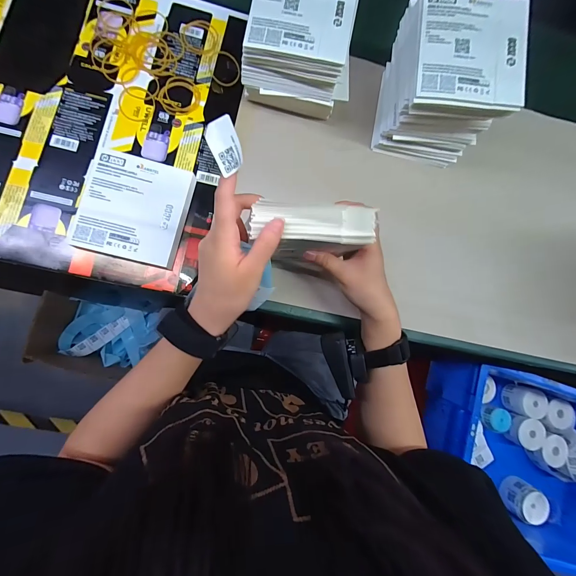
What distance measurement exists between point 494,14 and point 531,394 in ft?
2.285

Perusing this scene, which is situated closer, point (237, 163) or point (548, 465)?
point (237, 163)

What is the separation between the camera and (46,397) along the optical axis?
1.051 m

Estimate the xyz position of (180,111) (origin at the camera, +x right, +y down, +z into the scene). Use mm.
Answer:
(-141, -231, 360)

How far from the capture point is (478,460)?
629 mm

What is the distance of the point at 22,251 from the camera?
0.317 metres

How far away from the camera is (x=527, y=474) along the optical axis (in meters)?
0.707

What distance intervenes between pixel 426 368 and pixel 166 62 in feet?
2.484

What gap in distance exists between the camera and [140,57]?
1.164ft

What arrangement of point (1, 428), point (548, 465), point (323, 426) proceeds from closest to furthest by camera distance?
point (323, 426) < point (548, 465) < point (1, 428)

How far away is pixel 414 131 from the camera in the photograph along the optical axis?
0.368m

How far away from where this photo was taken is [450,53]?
0.302 metres

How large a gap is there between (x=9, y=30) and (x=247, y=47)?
0.314 m

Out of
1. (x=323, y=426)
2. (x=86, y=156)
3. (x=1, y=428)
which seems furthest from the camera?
(x=1, y=428)

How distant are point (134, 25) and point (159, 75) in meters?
0.076

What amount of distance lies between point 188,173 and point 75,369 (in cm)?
71.3

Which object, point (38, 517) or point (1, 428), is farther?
point (1, 428)

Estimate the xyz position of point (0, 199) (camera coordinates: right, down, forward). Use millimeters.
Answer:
(-334, -103, 315)

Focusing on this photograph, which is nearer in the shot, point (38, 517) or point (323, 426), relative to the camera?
point (38, 517)

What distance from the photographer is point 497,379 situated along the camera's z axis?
69.6 centimetres

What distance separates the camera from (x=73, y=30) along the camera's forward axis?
0.341m

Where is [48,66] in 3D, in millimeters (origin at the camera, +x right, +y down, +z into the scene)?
(-301, -278, 333)

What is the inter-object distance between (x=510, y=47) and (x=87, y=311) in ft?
3.298
